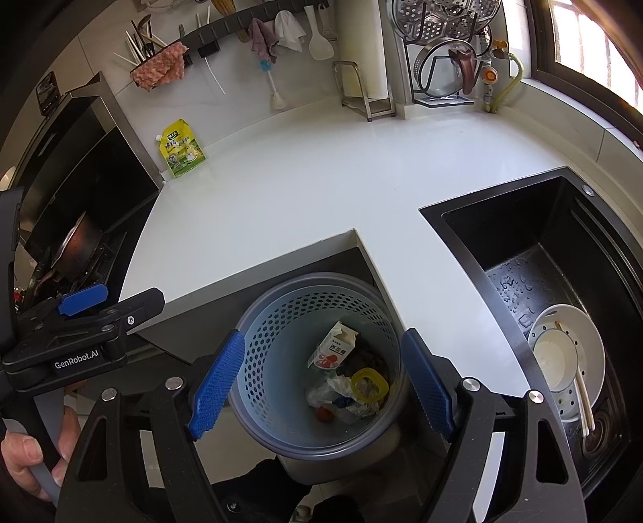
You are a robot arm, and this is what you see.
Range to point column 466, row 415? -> 2.4 in.
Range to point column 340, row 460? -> 16.6 in.
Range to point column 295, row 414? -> 16.6 in.
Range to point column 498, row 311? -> 8.2 in.
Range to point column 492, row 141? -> 15.5 in.
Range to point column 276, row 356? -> 17.6 in.
